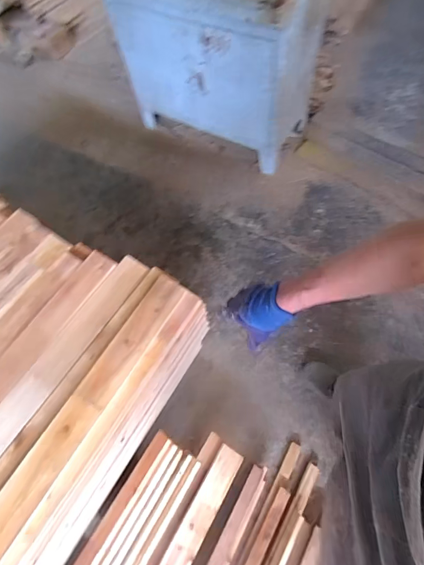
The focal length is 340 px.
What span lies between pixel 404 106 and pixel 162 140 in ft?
4.882

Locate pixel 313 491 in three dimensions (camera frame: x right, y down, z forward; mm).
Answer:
(316, 620, 1154)

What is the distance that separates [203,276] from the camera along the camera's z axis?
4.668ft

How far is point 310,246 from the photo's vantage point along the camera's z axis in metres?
1.461

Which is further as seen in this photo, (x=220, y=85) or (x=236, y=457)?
(x=220, y=85)

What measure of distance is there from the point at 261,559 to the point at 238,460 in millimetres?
250

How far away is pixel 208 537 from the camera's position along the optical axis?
105.7 cm

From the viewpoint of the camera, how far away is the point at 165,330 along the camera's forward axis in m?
0.822

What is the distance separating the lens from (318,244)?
1.461m

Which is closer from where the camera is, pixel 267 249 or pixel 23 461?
pixel 23 461

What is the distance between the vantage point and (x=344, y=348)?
4.262 feet

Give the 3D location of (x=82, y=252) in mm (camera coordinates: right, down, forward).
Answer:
(-363, -95, 965)

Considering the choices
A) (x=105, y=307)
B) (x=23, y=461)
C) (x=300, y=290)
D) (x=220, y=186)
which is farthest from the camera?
(x=220, y=186)

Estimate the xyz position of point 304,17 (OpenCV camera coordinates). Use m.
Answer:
(0.320, -0.912, 1.008)

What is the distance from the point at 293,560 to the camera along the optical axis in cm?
107.0

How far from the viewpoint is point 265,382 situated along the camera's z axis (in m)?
1.284

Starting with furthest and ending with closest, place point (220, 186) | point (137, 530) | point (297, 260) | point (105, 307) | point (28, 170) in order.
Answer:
point (28, 170)
point (220, 186)
point (297, 260)
point (137, 530)
point (105, 307)

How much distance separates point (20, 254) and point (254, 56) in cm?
100.0

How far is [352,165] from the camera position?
1634 mm

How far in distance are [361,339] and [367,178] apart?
799 mm

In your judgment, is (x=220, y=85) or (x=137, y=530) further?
(x=220, y=85)

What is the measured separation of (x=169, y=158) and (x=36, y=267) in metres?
1.046

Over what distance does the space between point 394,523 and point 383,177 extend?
58.50 inches
